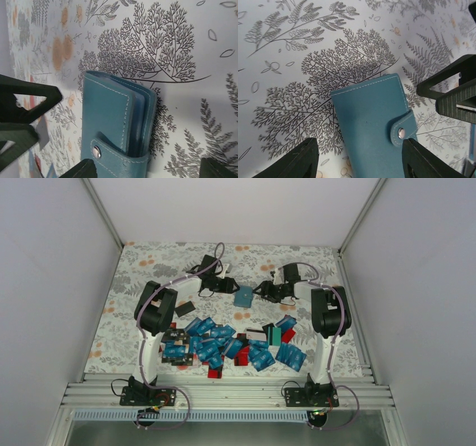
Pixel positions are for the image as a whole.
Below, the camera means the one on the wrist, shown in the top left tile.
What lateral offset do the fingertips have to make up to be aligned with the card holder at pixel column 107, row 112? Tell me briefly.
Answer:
That's 3.0 cm to the left.
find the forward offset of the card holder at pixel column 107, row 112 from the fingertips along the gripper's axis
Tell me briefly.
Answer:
The card holder at pixel column 107, row 112: 3.8 cm.
